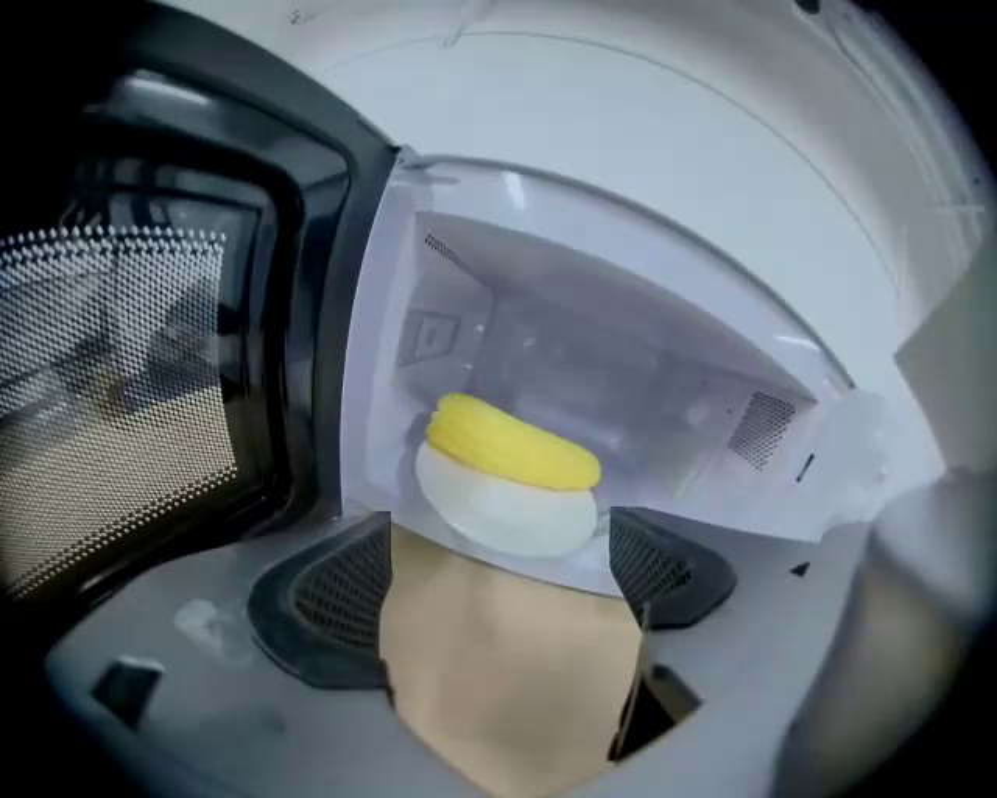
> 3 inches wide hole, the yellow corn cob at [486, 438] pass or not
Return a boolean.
True
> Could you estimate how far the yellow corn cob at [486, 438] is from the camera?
6.3 inches.
